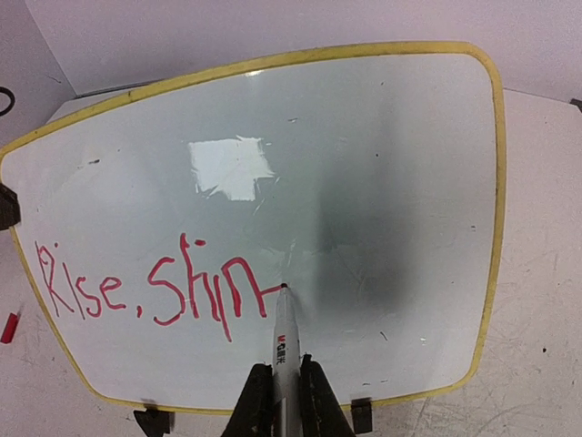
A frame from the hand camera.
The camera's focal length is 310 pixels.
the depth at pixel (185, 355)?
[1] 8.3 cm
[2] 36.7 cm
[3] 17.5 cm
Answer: [3]
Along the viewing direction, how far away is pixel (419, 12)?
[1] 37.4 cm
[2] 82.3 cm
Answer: [1]
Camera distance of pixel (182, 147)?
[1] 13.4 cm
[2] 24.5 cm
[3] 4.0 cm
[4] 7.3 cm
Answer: [1]
